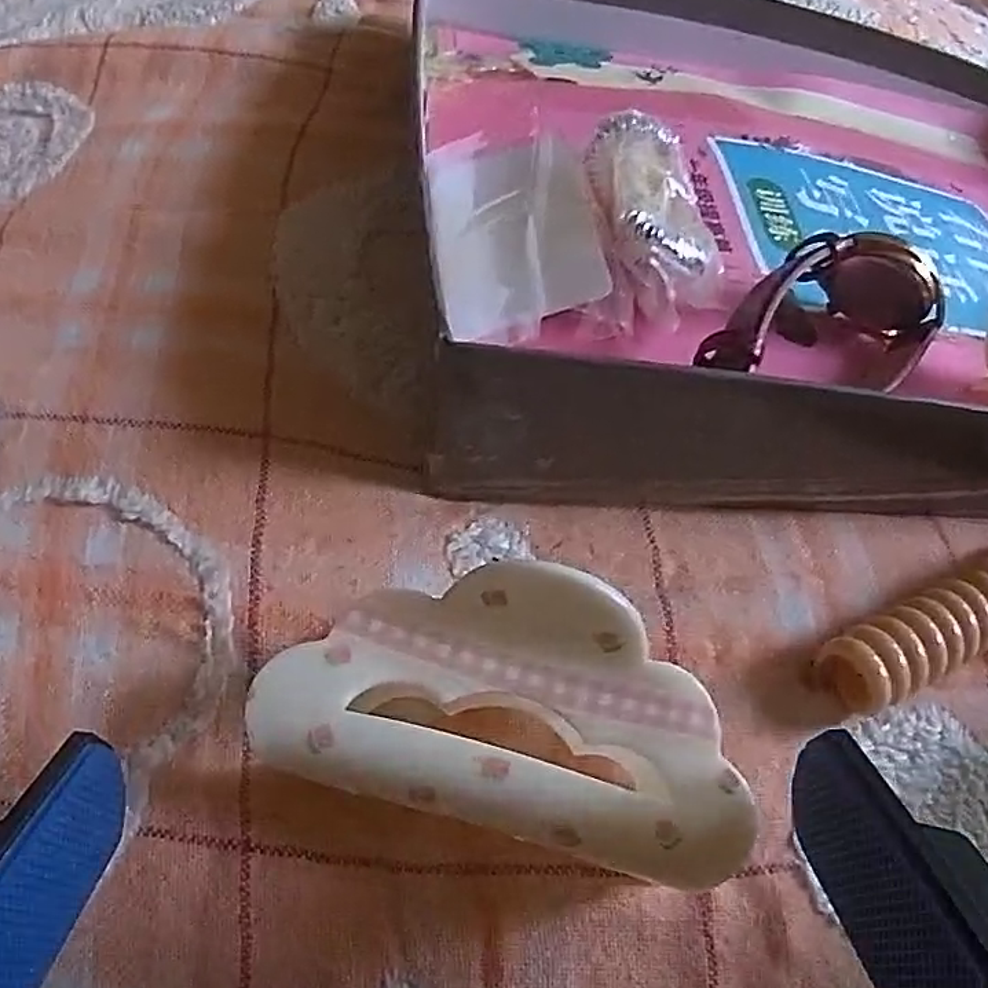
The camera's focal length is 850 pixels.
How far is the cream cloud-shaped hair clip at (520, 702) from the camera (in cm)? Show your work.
True size ≈ 3.9 cm
Edge pixels: (484, 826), (561, 566)
Size in pixels = √((561 − 484)² + (826 − 566)²) = 271 px
Depth = focal length × true size / size in pixels = 850 × 3.9 / 271 = 12.2 cm
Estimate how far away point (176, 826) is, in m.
0.13
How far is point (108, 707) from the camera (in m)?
0.14
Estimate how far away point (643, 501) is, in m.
0.17
